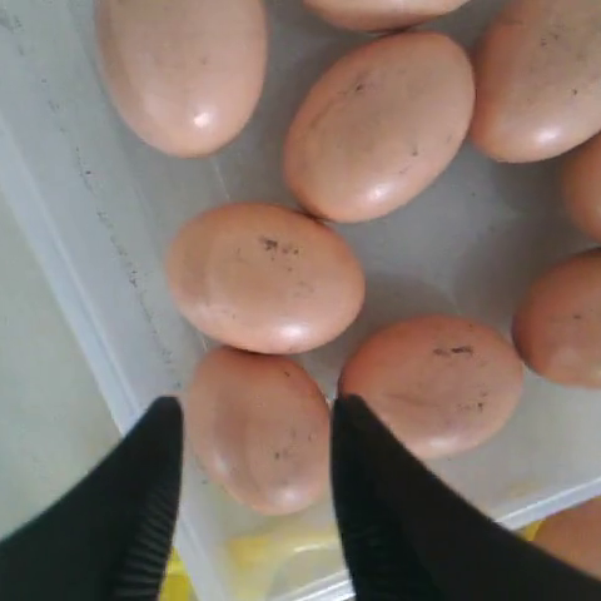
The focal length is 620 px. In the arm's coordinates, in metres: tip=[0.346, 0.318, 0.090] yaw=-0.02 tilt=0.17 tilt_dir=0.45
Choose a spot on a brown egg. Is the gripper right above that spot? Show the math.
Brown egg: at (381, 125)
Spot straight below the gripper: (234, 344)
Error right in the picture ≈ 0.036 m
Error up in the picture ≈ 0.058 m
Picture right, in the arm's axes = (cos(yaw), sin(yaw)) = (cos(-0.02), sin(-0.02)) = (1.000, -0.020)
Picture up, in the arm's axes = (-sin(yaw), cos(yaw)) = (0.020, 1.000)
Move = error right × picture right + error up × picture up = 0.036 × (1.000, -0.020) + 0.058 × (0.020, 1.000) = (0.037, 0.057) m
Target = tip + move = (0.346, 0.318) + (0.037, 0.057) = (0.383, 0.375) m
Distance to move = √(0.037² + 0.057²) = 0.068 m
Lined up (within 0.02 m)? 0.068 ≥ 0.02, so no
